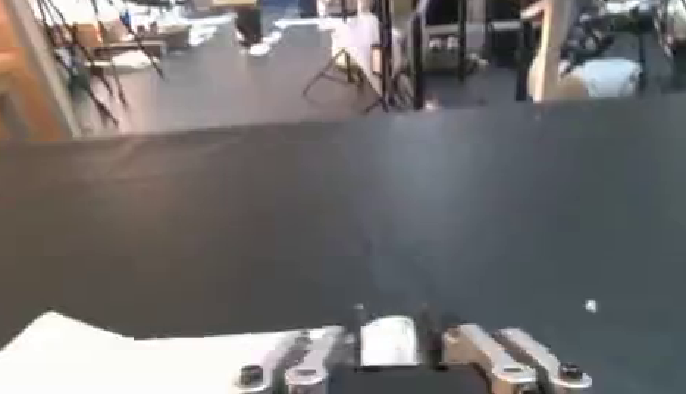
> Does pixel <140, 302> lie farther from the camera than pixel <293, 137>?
no
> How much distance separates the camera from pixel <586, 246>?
I'd say 28.8 cm.
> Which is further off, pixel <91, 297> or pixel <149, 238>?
Probably pixel <149, 238>.
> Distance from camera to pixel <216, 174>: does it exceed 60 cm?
no
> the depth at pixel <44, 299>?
I'd estimate 30.1 cm.
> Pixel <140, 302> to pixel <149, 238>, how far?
roughly 7.3 cm
